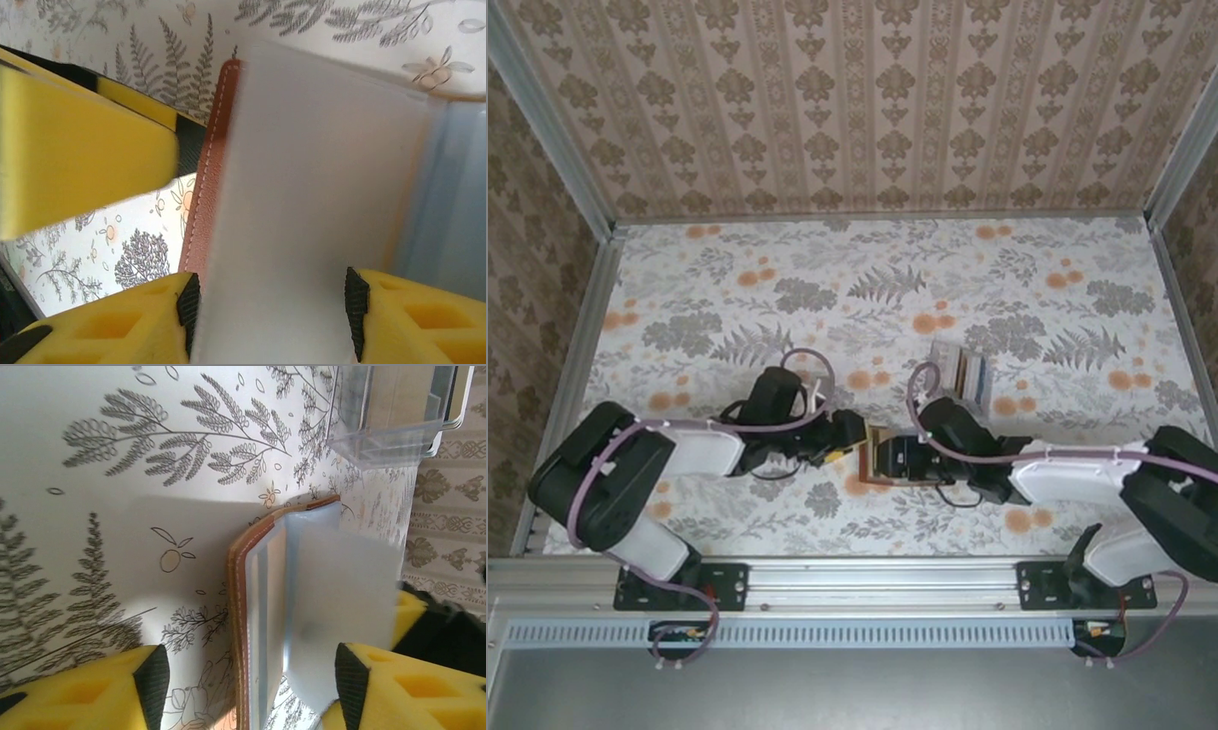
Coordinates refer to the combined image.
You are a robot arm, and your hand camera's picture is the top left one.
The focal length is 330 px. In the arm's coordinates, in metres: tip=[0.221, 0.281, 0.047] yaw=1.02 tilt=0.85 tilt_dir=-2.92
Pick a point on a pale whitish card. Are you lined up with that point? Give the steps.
Pale whitish card: pixel (309, 211)
Where the gripper would land if it went straight down: (305, 275)
Gap right in the picture ≈ 0.003 m
Gap up in the picture ≈ 0.020 m
Picture right, in the arm's axes = (cos(yaw), sin(yaw)) = (cos(1.02), sin(1.02)) = (0.523, 0.852)
Picture up, in the arm's axes = (-sin(yaw), cos(yaw)) = (-0.852, 0.523)
Move = gap right * picture right + gap up * picture up = 0.003 * (0.523, 0.852) + 0.020 * (-0.852, 0.523) = (-0.015, 0.013) m
Target = tip + move = (0.221, 0.281) + (-0.015, 0.013) = (0.206, 0.294) m
Length of the move = sqrt((-0.015)^2 + 0.013^2) = 0.01985 m
Lined up (within 0.02 m)? 0.01985 < 0.02, so yes
